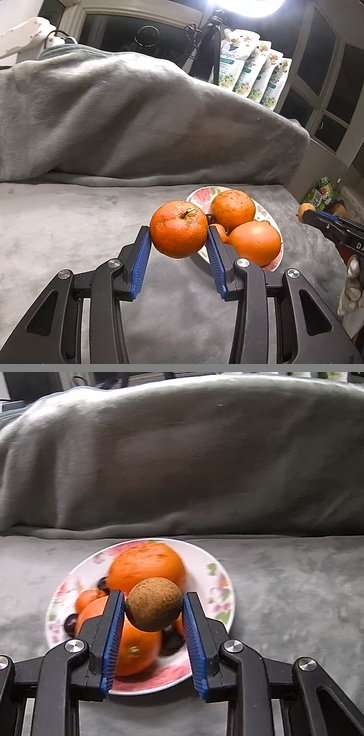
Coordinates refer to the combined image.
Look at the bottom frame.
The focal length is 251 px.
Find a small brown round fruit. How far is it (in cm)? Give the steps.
Pixel: (153, 603)
Edges: (154, 577), (154, 632)
Size in the image = 632 − 577 = 55 px
Actual size ≈ 2.7 cm
Depth = focal length × actual size / size in the image = 251 × 2.7 / 55 = 12.3 cm
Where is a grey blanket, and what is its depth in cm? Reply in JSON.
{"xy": [189, 456], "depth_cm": 27.2}
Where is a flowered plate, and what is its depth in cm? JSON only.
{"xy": [219, 579], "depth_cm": 22.9}
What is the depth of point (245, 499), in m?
0.288
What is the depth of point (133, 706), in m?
0.168
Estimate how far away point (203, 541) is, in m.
0.323
